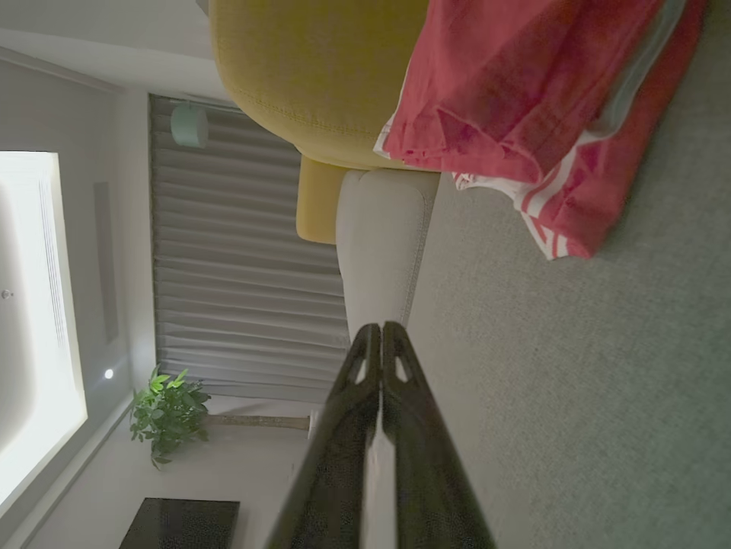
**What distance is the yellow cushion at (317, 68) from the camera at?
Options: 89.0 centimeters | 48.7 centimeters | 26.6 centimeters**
48.7 centimeters

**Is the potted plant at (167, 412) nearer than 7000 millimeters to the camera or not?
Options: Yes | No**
Yes

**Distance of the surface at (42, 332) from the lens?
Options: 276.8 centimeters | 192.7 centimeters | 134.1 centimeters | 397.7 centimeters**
276.8 centimeters

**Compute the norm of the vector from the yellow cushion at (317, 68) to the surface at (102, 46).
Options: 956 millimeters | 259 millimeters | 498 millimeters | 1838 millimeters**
1838 millimeters

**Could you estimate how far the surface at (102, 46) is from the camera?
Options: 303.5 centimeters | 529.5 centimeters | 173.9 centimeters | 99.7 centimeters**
173.9 centimeters

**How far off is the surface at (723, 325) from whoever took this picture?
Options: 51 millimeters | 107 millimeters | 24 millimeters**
107 millimeters

